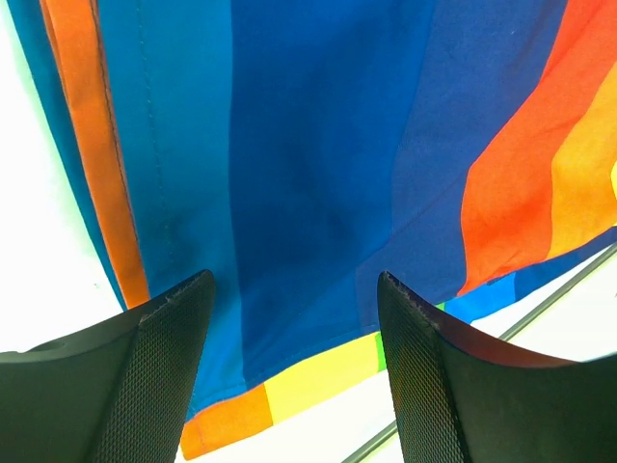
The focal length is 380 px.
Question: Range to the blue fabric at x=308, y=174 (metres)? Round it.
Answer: 0.14 metres

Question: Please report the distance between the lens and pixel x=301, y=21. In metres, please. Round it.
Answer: 0.11 metres

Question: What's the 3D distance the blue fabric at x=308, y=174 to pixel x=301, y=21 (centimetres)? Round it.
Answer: 5 centimetres

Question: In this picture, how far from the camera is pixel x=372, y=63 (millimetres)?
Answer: 131 millimetres

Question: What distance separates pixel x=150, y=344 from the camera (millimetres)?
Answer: 90 millimetres

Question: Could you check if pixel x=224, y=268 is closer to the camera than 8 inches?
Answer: yep

